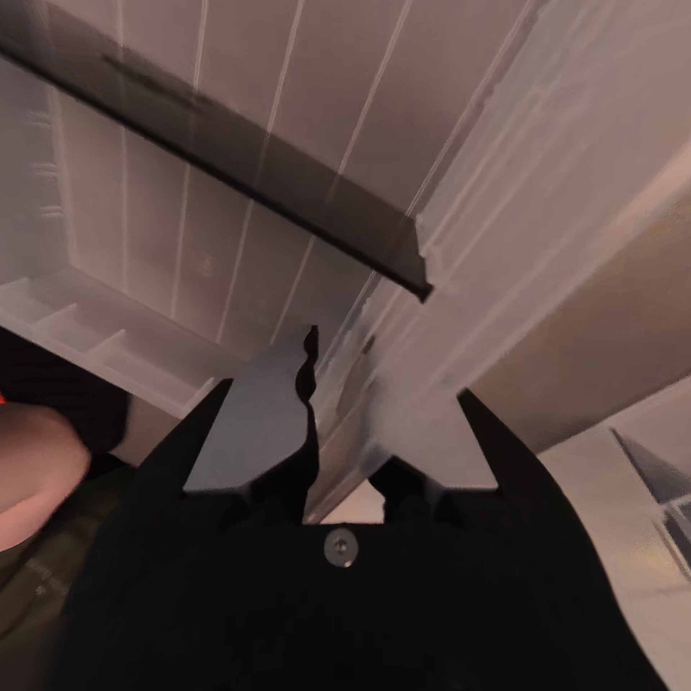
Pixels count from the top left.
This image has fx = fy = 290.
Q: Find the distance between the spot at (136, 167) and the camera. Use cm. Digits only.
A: 14.5
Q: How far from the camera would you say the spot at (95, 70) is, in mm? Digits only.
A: 82
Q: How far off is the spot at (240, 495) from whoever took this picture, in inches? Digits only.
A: 2.5
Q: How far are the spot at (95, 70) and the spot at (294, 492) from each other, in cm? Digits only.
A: 13.0
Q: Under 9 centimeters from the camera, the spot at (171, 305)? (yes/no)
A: no
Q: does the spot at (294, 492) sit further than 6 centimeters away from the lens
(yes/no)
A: yes
